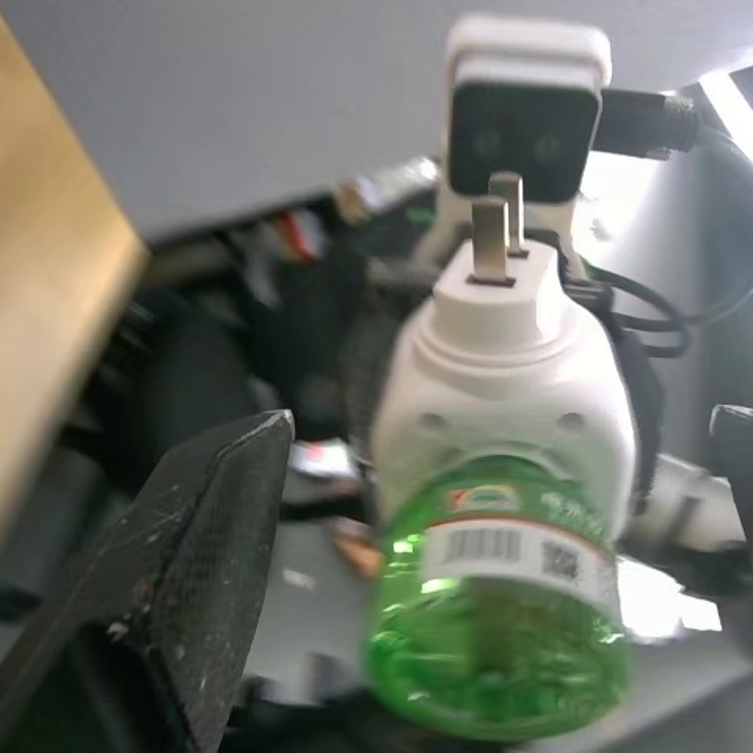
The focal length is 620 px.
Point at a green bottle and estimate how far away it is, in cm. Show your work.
Pixel: (540, 673)
Endpoints: (377, 598), (617, 598)
Size in the image = 617 - 377 = 240 px
Real size ≈ 3.7 cm
Depth = focal length × real size / size in the image = 620 × 3.7 / 240 = 9.6 cm
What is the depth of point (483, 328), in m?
0.105
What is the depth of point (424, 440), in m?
0.113
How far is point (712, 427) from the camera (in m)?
0.106
